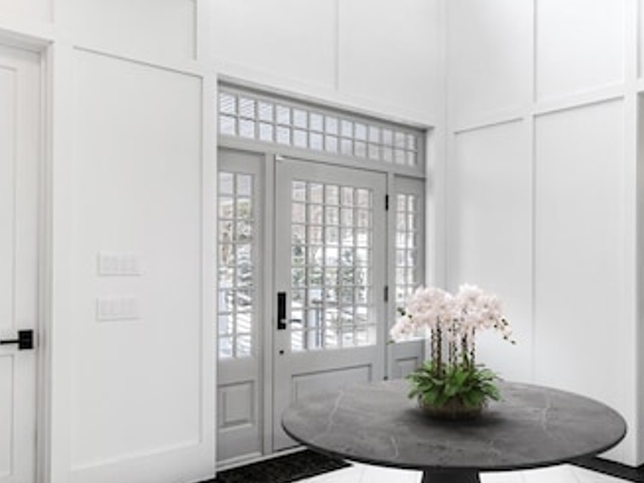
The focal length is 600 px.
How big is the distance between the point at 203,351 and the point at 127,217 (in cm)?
88

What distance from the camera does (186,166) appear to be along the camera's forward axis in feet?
12.1

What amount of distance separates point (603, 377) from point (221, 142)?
9.45 ft

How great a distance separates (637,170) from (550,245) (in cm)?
79

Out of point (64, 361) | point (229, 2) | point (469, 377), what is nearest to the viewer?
point (469, 377)

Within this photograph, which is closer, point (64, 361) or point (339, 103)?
point (64, 361)

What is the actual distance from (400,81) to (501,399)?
311 cm

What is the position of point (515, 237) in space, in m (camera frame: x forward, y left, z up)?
(4.34, -1.44, 0.03)

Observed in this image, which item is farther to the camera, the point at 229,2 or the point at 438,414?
the point at 229,2

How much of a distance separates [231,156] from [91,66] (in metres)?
0.93

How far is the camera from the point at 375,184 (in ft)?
15.2

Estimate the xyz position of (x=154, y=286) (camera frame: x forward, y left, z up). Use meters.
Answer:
(3.56, 0.91, -0.27)

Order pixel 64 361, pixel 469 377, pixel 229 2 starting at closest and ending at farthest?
1. pixel 469 377
2. pixel 64 361
3. pixel 229 2

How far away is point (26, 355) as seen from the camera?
3.30 m

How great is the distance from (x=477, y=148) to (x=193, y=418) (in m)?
2.84

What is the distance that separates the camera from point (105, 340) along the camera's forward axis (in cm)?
339

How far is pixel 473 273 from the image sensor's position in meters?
4.62

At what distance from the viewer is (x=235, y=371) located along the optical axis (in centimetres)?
397

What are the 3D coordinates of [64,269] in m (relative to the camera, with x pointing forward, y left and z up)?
(3.27, 1.26, -0.15)

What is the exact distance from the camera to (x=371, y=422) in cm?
198

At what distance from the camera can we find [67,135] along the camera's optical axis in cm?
332

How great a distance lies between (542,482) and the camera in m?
3.33

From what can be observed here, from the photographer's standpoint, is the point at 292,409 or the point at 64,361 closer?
the point at 292,409
